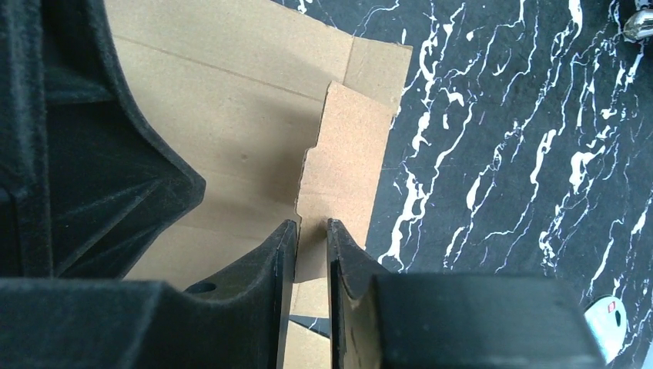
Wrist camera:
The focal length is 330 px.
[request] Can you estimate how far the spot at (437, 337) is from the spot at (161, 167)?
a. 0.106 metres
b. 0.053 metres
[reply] a
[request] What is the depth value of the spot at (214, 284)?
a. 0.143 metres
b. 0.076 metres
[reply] b
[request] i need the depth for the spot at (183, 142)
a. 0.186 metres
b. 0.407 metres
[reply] a
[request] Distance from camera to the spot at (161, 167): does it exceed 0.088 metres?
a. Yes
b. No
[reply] a
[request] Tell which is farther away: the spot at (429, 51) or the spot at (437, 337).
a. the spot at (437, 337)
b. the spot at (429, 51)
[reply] b
